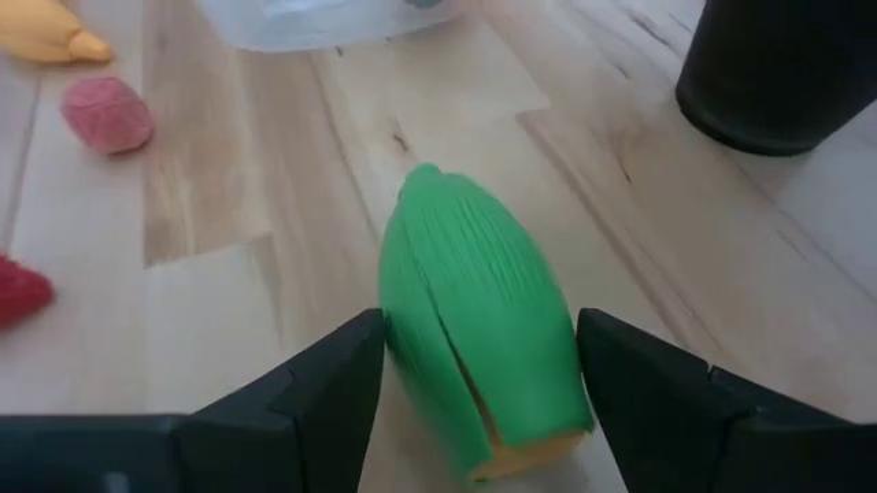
Would the red strawberry at pixel [25, 286] need a longer hook than the yellow banana to pull it in to the camera?
no
Rebuilding this photo as paper cutout layers, should the yellow banana be placed behind the red strawberry at pixel [25, 286]?
yes
Suppose you trimmed away the right half of the picture. Would most of the yellow banana remain?
yes
Is there more horizontal room between the yellow banana and the left edge of the photo than between it and the right edge?
no
Scanning the photo bottom row first and moving up, which gets encountered earlier, the red strawberry at pixel [25, 286] or the yellow banana?
the red strawberry
